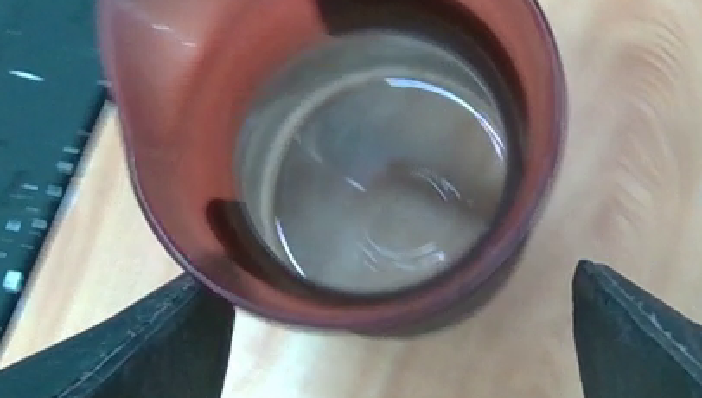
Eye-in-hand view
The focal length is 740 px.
quick q: point [650, 390] under 70 mm from the cam?
no
How much further away from here is point [320, 246] than point [140, 52], in mm?
around 31 mm
Estimate the distance that separates point [650, 390] and point [393, 343]. Use mm.
around 148 mm
From this vantage point, how far off is point [51, 191], in mm?
around 263 mm
What's the distance from my viewpoint to point [393, 343], in mm?
around 243 mm
distance from camera to point [123, 379], in mm?
around 97 mm
Let me know the depth of point [123, 258]. Use mm.
around 258 mm
